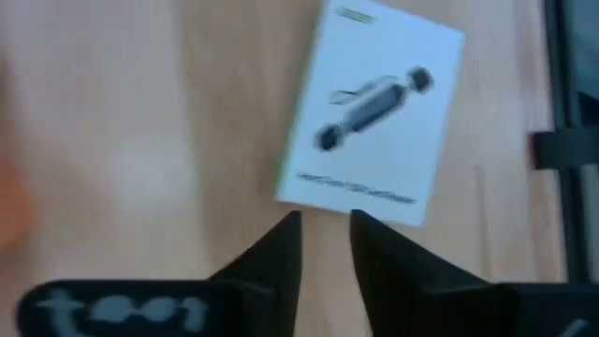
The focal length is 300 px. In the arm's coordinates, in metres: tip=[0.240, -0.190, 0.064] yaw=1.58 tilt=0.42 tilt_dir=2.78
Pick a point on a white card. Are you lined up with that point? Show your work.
White card: at (375, 101)
Going straight down, the gripper lands at: (299, 208)
Gap right in the image: about 0.041 m
Gap up in the image: about 0.062 m
Image right, in the arm's axes = (cos(yaw), sin(yaw)) = (cos(1.58), sin(1.58)) = (-0.009, 1.000)
Image up, in the arm's axes = (-sin(yaw), cos(yaw)) = (-1.000, -0.009)
Move = gap right * image right + gap up * image up = 0.041 * (-0.009, 1.000) + 0.062 * (-1.000, -0.009) = (-0.062, 0.040) m
Target = tip + move = (0.240, -0.190) + (-0.062, 0.040) = (0.178, -0.150) m
Length of the move = sqrt((-0.062)^2 + 0.040^2) = 0.074 m
Lined up (within 0.02 m)? 0.074 >= 0.02, so no
